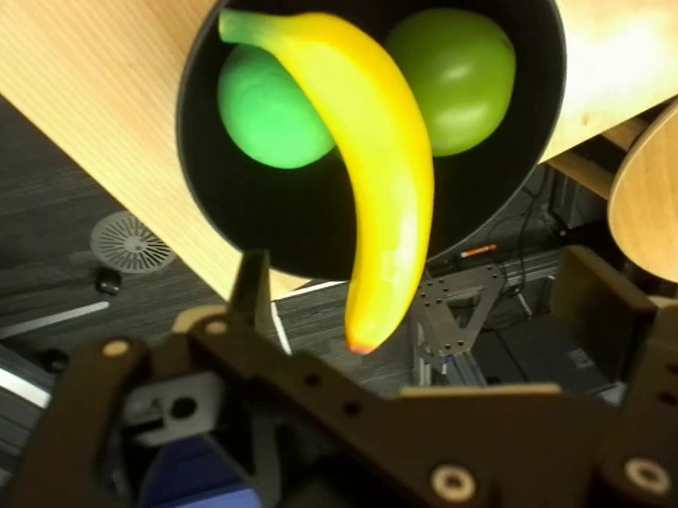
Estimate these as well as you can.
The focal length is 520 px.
From where the picture was taken, the spot at (528, 453) is about 3 inches away.
The real-world distance between the spot at (528, 453) and the spot at (262, 64) is approximately 7 inches.
Of the spot at (262, 64) and the spot at (405, 459), the camera is closer to the spot at (405, 459).
In this image, the depth of the spot at (488, 444) is roughly 3 inches.
The spot at (124, 258) has a depth from the camera of 53 inches.
